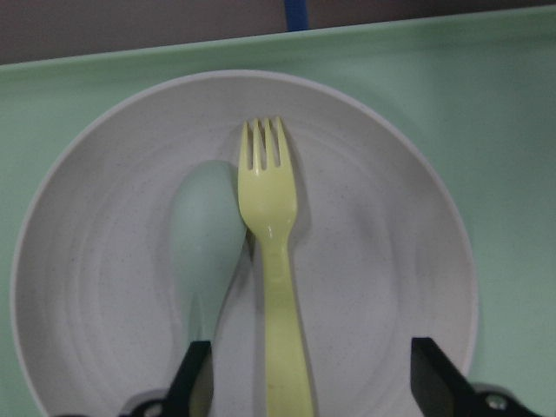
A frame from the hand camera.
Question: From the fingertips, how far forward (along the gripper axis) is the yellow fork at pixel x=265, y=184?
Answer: Roughly 20 mm.

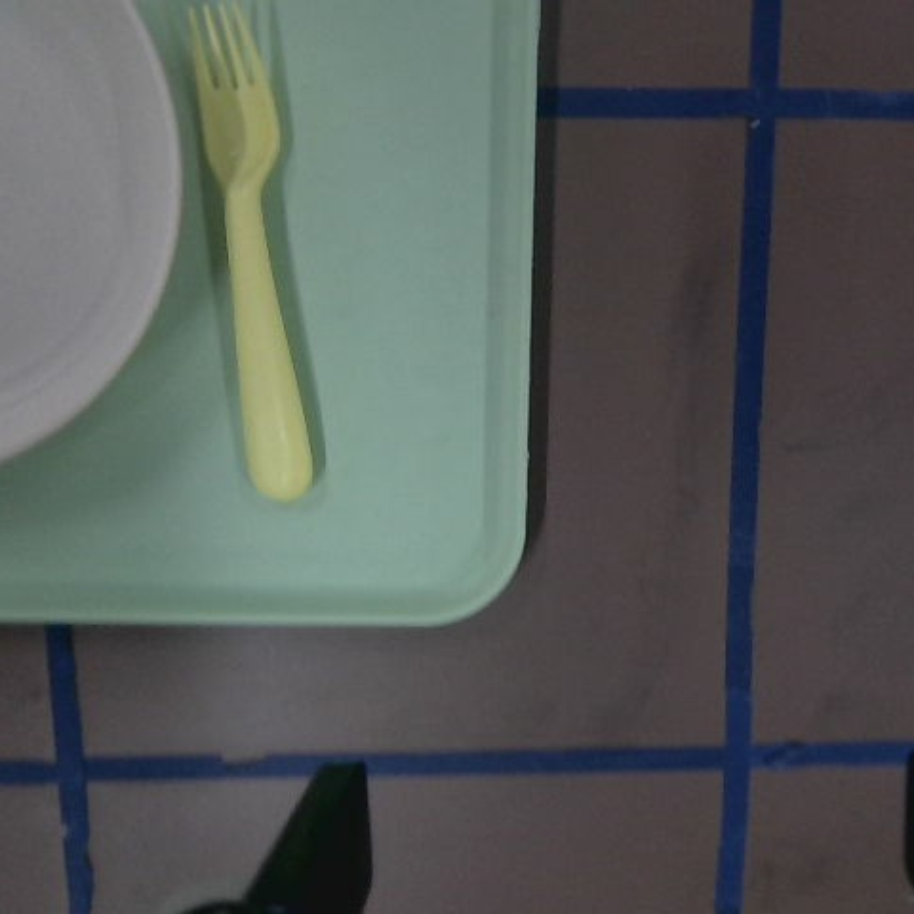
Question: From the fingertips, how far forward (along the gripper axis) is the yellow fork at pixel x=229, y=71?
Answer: Roughly 142 mm.

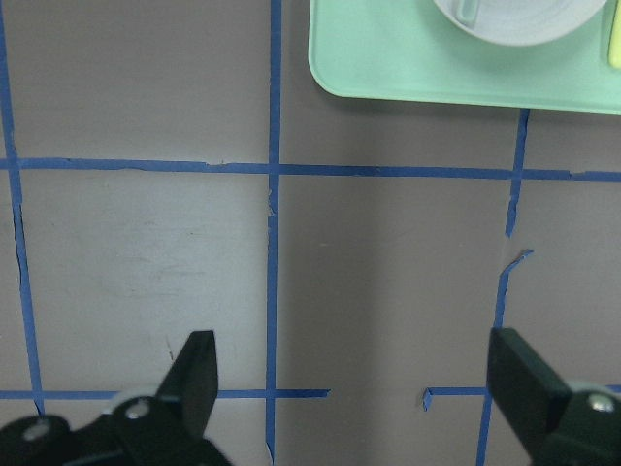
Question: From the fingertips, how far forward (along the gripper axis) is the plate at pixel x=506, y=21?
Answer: Roughly 290 mm.

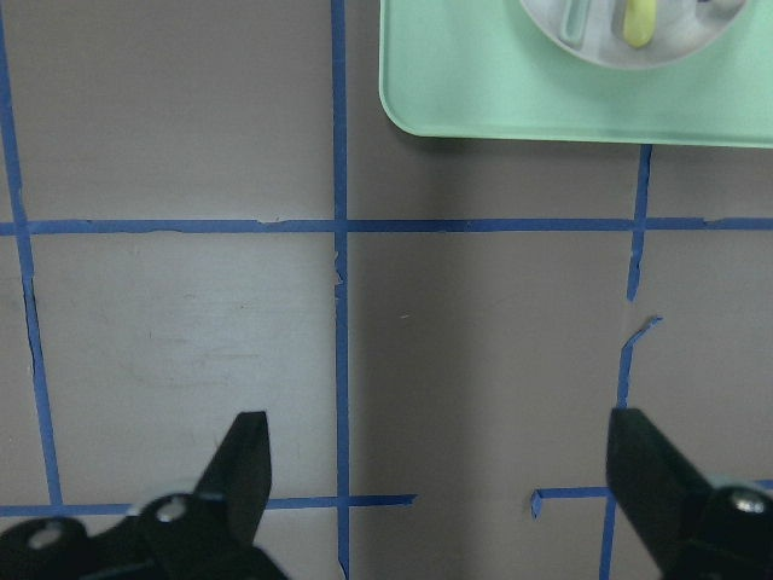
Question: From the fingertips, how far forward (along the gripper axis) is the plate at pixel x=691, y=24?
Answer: Roughly 292 mm.

